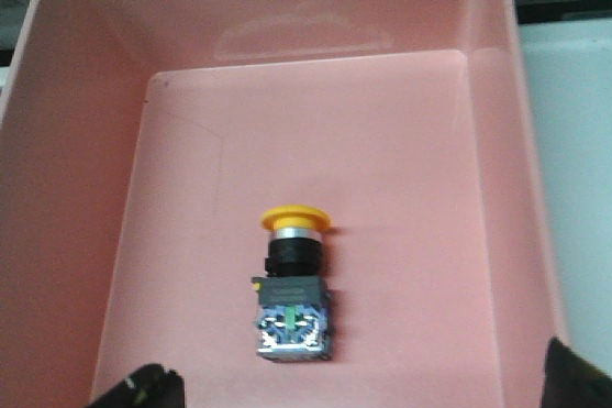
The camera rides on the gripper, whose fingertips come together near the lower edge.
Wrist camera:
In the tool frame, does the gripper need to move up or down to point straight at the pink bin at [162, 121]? Up
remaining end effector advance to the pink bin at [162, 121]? Approx. 26.8 cm
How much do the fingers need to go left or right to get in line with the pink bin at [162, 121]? Left 12.8 cm
